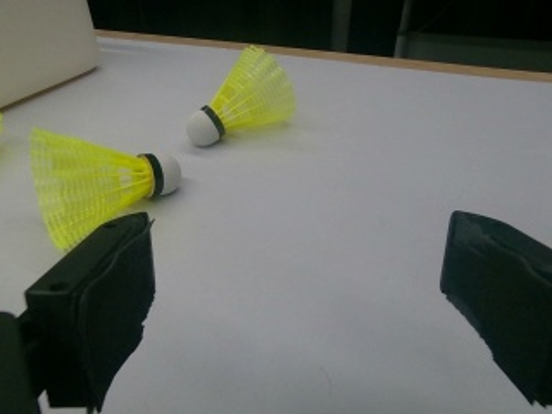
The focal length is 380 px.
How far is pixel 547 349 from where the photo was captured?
0.223 feet

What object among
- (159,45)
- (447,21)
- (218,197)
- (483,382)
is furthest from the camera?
(447,21)

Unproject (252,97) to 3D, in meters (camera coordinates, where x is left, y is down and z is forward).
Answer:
(0.018, -0.082, 0.281)

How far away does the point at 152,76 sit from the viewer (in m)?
0.42

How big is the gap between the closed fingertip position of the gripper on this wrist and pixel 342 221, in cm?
10.9

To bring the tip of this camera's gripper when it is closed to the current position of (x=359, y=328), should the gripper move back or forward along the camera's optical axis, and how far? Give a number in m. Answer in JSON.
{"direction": "forward", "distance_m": 0.050}

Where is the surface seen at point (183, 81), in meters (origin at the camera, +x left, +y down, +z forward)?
(0.100, -0.135, 0.400)

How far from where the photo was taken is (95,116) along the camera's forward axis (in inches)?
13.15

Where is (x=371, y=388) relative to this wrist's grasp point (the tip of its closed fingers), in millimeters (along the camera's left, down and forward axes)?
(-31, 60, 29)

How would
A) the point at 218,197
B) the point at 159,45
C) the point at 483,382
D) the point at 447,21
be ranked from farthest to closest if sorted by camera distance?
the point at 447,21 > the point at 159,45 > the point at 218,197 > the point at 483,382

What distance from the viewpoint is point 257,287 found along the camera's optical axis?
0.589 feet

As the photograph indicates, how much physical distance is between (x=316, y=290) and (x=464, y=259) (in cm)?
9.7

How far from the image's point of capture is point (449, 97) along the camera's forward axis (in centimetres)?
35.6

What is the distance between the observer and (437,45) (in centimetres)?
134.9

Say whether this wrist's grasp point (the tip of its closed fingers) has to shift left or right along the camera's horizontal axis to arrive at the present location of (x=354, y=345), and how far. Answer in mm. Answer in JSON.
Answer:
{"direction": "right", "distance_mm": 27}

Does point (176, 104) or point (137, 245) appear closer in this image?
point (137, 245)

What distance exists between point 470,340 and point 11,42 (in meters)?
0.42

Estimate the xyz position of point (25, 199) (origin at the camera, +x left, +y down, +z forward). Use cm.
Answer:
(16.4, -0.5, 23.7)

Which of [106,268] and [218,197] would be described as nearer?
[106,268]

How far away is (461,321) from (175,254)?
0.14 metres

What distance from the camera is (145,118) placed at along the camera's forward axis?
33.0cm

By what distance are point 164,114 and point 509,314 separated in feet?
1.04

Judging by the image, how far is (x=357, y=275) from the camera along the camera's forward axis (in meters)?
0.19

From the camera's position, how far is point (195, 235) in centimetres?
20.9

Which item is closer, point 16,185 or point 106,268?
point 106,268

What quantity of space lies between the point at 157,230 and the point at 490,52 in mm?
1447

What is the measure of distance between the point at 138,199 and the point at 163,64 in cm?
28.7
